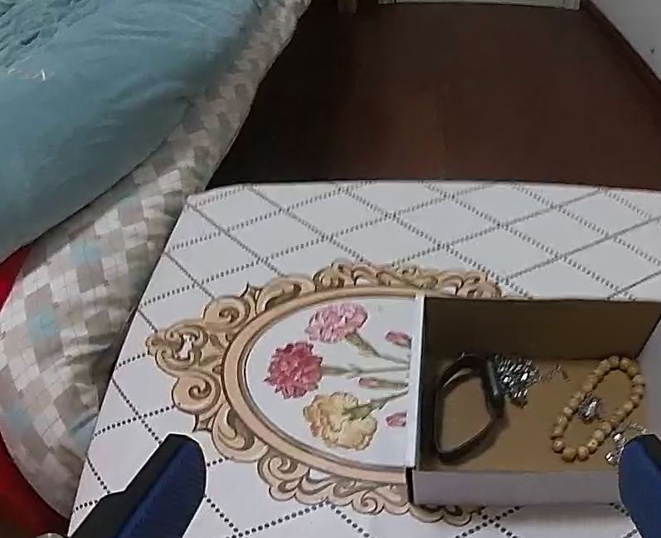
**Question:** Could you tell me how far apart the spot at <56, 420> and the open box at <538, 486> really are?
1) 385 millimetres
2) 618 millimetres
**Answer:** 1

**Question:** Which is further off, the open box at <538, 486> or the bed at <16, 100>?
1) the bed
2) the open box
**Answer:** 1

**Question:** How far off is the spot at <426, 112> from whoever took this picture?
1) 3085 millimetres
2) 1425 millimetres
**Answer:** 2

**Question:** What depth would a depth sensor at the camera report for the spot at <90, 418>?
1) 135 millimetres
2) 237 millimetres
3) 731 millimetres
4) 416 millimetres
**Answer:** 4

